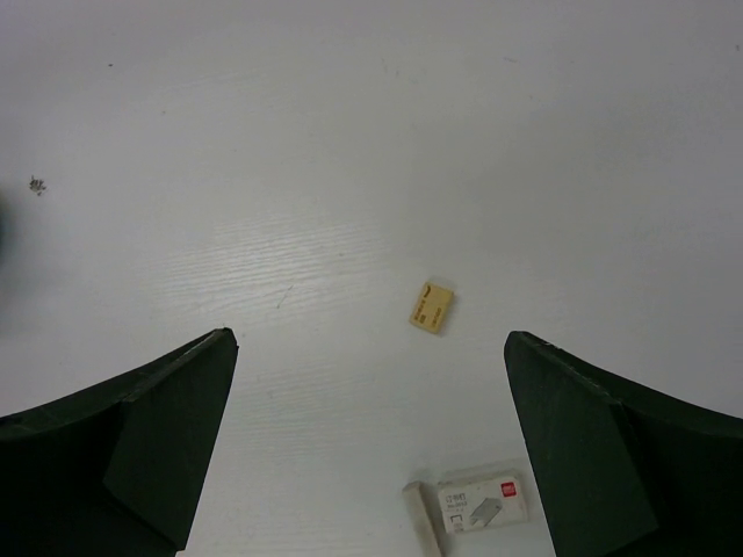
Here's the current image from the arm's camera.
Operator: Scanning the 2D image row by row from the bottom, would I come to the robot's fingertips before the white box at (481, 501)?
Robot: No.
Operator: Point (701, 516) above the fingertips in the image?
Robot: No.
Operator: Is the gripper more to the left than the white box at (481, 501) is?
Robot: Yes.
